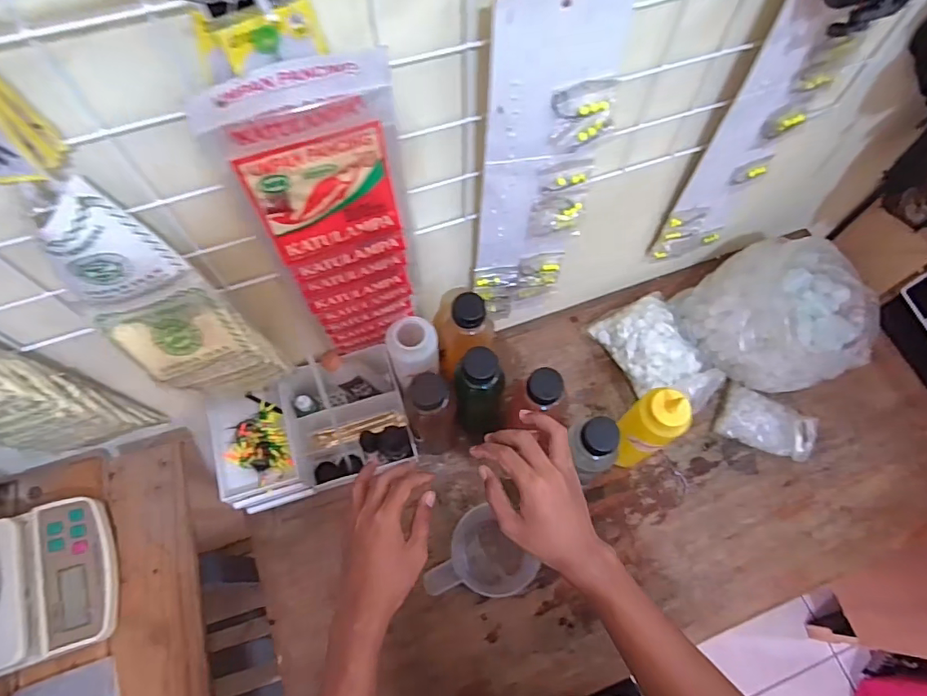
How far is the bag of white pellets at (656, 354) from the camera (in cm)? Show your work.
Edge pixels: (619, 309), (698, 411)
Real size: about 19.0 cm
Size in pixels = sqrt((698 - 619)^2 + (411 - 309)^2) = 129 px
Focal length: about 510 px
Depth = focal length * real size / size in pixels = 510 * 19.0 / 129 = 75.1 cm
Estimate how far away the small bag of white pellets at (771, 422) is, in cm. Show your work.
Edge pixels: (721, 407), (816, 442)
Real size: about 14.5 cm
Size in pixels = sqrt((816 - 721)^2 + (442 - 407)^2) = 101 px
Depth = focal length * real size / size in pixels = 510 * 14.5 / 101 = 73.2 cm
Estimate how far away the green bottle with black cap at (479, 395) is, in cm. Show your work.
Edge pixels: (476, 347), (483, 441)
Real size: about 12.1 cm
Size in pixels = sqrt((483 - 476)^2 + (441 - 347)^2) = 94 px
Depth = focal length * real size / size in pixels = 510 * 12.1 / 94 = 65.6 cm
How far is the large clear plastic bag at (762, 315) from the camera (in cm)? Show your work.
Edge pixels: (706, 362), (847, 259)
Real size: about 25.1 cm
Size in pixels = sqrt((847 - 706)^2 + (362 - 259)^2) = 175 px
Depth = focal length * real size / size in pixels = 510 * 25.1 / 175 = 73.1 cm
